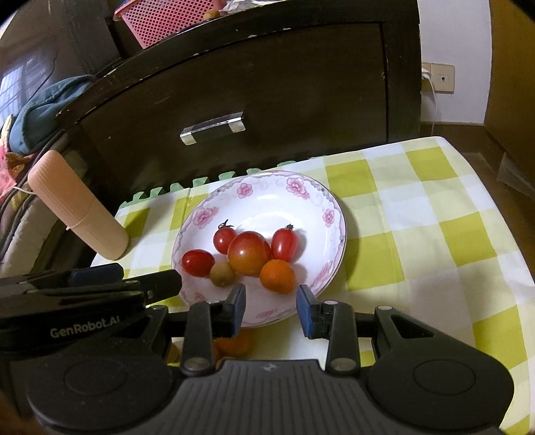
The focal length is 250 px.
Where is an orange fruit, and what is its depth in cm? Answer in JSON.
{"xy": [277, 275], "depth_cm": 20.7}
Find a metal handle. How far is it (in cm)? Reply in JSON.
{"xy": [218, 127], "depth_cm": 28.7}
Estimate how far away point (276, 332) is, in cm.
21.2
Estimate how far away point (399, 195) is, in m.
0.251
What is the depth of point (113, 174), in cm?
38.0
